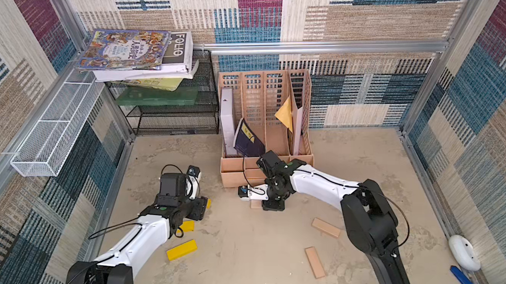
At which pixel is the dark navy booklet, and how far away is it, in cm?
(246, 141), 107.1 cm
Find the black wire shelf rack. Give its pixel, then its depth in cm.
(185, 107), 118.1 cm
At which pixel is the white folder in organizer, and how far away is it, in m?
(227, 110), 1.002 m
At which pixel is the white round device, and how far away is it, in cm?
(461, 249), 85.6 cm
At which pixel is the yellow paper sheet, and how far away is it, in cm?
(285, 113), 92.3 cm
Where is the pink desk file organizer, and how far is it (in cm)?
(259, 110), 119.0 cm
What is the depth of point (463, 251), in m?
0.85
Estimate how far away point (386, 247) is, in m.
0.60
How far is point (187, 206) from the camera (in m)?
0.78
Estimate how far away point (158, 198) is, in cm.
70.2
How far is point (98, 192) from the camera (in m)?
1.04
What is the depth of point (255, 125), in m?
1.25
